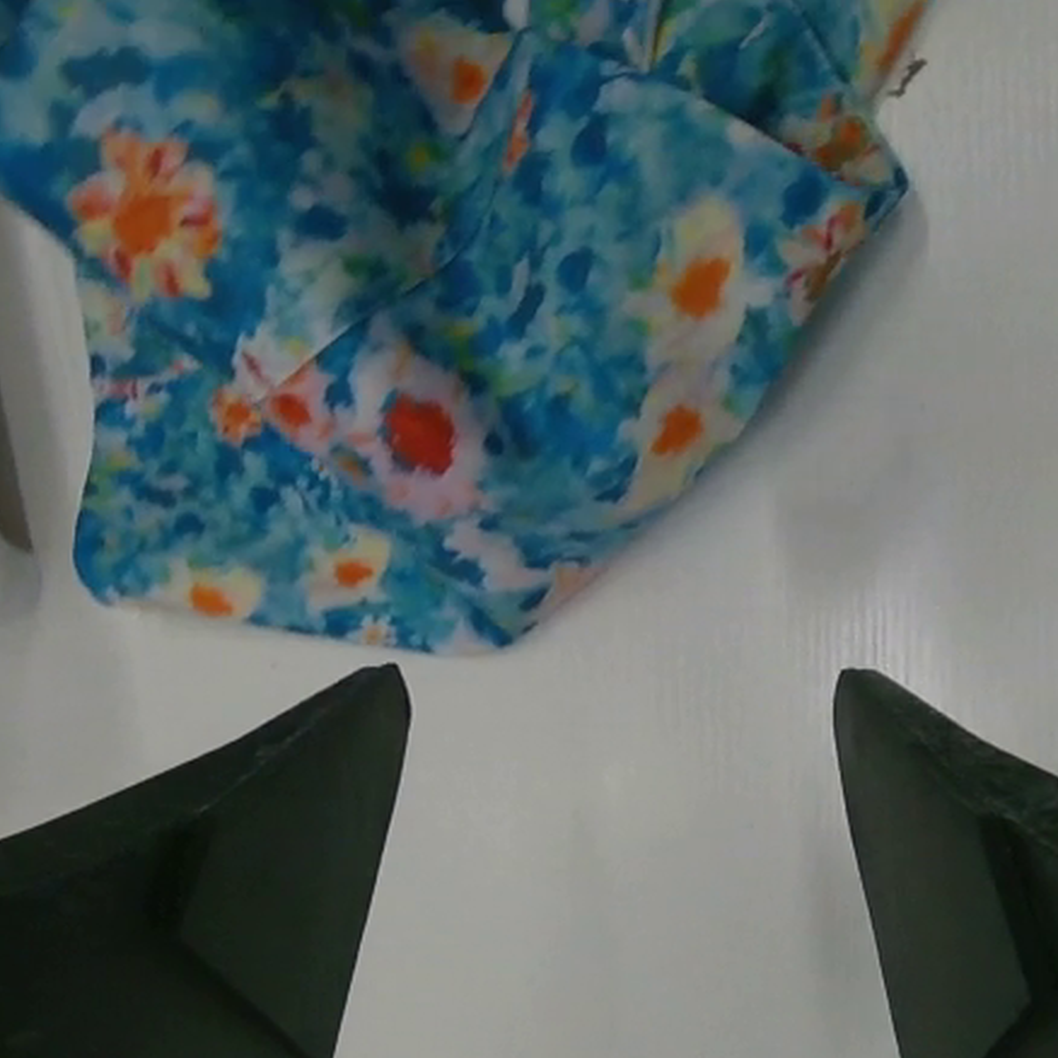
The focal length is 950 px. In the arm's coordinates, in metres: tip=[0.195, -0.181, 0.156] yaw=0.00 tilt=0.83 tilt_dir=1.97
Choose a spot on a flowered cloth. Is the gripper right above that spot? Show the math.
Flowered cloth: pixel (445, 278)
Where the gripper would land: (828, 570)
Offset right in the picture ≈ -0.097 m
Offset up in the picture ≈ 0.084 m
Picture right, in the arm's axes = (cos(yaw), sin(yaw)) = (cos(0.00), sin(0.00)) = (1.000, 0.000)
Picture up, in the arm's axes = (-sin(yaw), cos(yaw)) = (0.000, 1.000)
Move = offset right * picture right + offset up * picture up = -0.097 * (1.000, 0.000) + 0.084 * (0.000, 1.000) = (-0.097, 0.084) m
Goal = tip + move = (0.195, -0.181) + (-0.097, 0.084) = (0.098, -0.097) m
Length of the move = sqrt((-0.097)^2 + 0.084^2) = 0.128 m
Lined up (within 0.02 m)? 0.128 >= 0.02, so no
